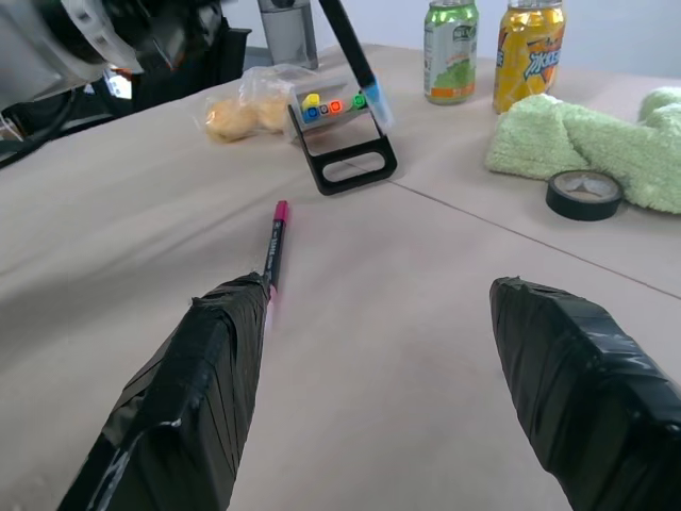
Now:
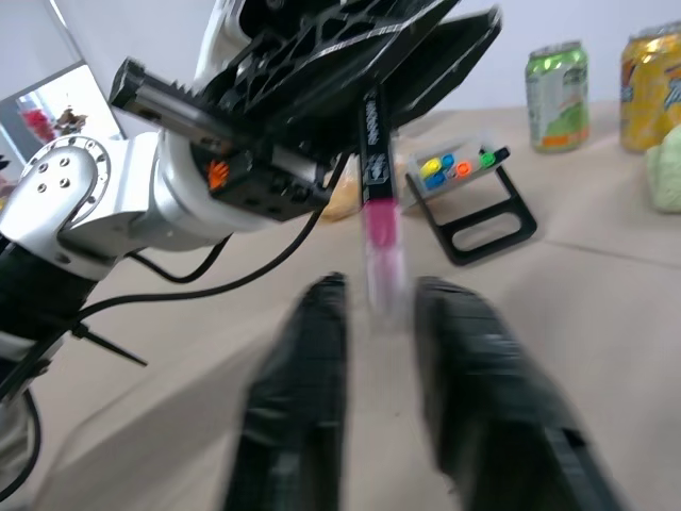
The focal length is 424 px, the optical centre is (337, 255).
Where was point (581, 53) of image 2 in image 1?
[473, 11]
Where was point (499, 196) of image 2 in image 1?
[372, 135]
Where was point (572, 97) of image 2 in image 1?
[460, 53]
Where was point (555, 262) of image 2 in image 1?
[398, 201]
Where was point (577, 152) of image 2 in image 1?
[459, 106]
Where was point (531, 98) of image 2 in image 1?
[426, 47]
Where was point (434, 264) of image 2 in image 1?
[308, 191]
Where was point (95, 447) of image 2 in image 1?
out of view
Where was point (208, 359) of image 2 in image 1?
[85, 255]
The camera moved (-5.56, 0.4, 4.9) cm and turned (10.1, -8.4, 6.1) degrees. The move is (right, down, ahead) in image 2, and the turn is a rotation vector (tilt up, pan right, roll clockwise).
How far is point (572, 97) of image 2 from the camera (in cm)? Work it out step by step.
In image 1: (460, 53)
Lens distortion: small
With the camera's turn undone = (460, 53) rotated by (-10.1, 8.4, -6.1) degrees = (501, 116)
Disparity in x = 501 − 572 = -71 px
Pixels from centre = 501 − 337 = 164 px
Depth = (focal length × move right − pixels from centre × move ahead) ÷ disparity = (424 × (-5.56) − 164 × 4.9) ÷ (-71) = (-2357.44 − 803.6) ÷ (-71) = -3161.04 ÷ (-71) = 44.5 cm
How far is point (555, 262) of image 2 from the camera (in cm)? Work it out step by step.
In image 1: (398, 201)
Lens distortion: small
With the camera's turn undone = (398, 201) rotated by (-10.1, 8.4, -6.1) degrees = (460, 266)
Disparity in x = 460 − 555 = -95 px
Pixels from centre = 460 − 337 = 123 px
Depth = (focal length × move right − pixels from centre × move ahead) ÷ disparity = (424 × (-5.56) − 123 × 4.9) ÷ (-95) = (-2357.44 − 602.7) ÷ (-95) = -2960.14 ÷ (-95) = 31.2 cm
